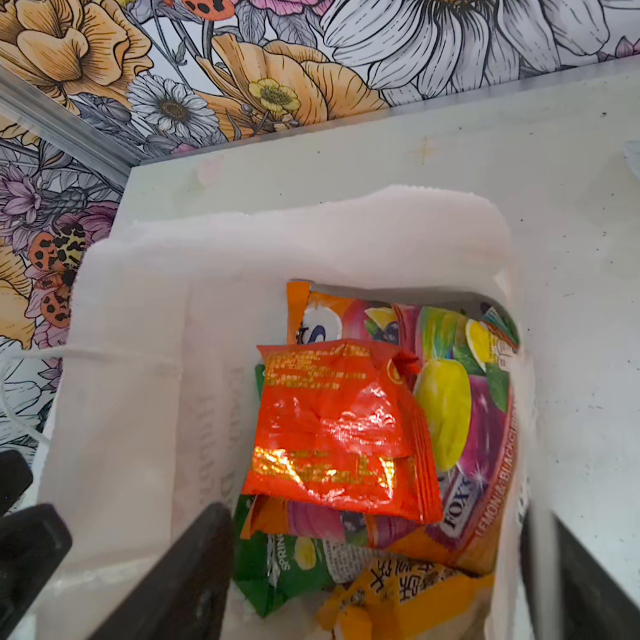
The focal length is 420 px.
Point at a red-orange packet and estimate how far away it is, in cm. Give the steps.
Position in the image: (338, 429)
Endpoints: (258, 415), (428, 435)
Size in the image = sqrt((428 - 258)**2 + (435 - 415)**2) = 171 px
Physical size ~ 7.9 cm
Depth = focal length * physical size / size in the image = 420 * 7.9 / 171 = 19.4 cm
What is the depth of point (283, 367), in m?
0.206
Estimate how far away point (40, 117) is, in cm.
61.9
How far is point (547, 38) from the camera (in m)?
0.413
